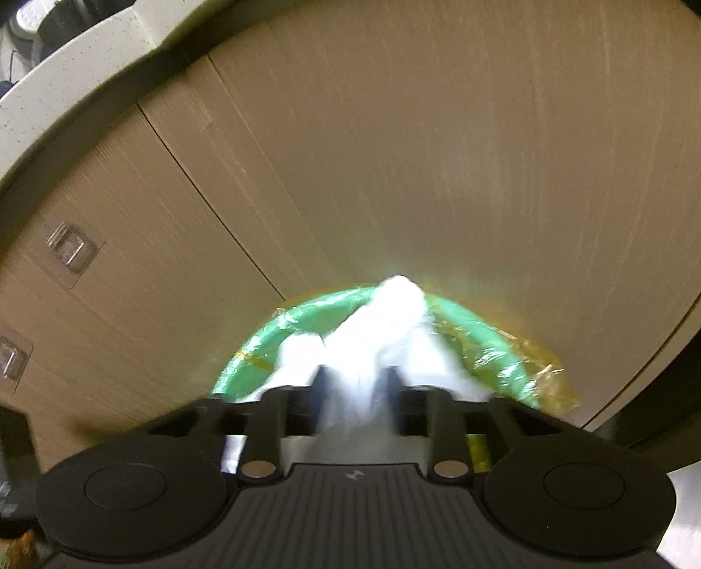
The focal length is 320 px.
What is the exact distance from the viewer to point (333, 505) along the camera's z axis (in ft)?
0.15

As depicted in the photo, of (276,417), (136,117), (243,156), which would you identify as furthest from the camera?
(243,156)

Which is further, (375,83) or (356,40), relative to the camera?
(375,83)

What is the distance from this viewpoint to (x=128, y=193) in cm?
21.5

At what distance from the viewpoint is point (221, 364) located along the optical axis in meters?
0.35

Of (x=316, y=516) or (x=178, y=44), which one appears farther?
(x=178, y=44)

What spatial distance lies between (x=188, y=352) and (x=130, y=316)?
0.08 meters

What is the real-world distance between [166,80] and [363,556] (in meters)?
0.32

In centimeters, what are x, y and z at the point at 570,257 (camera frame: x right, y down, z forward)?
(13.7, -2.4, 17.4)

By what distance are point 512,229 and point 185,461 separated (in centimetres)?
20.6

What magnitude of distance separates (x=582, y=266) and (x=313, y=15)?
0.22 metres

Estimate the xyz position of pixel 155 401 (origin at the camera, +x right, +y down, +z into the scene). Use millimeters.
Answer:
(-213, 114, 290)

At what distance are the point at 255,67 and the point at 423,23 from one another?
12.6 cm

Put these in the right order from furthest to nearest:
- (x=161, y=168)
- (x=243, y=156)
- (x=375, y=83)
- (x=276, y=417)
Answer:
(x=243, y=156) > (x=161, y=168) > (x=375, y=83) > (x=276, y=417)

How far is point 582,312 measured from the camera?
7.81 inches

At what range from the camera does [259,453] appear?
6.2 cm

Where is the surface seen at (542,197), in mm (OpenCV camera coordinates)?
(106, -55, 157)

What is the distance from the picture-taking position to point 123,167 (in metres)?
0.20

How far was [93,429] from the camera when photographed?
23.4 centimetres

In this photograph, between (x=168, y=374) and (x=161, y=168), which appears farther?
(x=168, y=374)

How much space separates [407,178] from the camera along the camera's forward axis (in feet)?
0.68

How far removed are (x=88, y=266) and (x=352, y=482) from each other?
27.0cm

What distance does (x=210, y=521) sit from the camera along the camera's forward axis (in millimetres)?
40
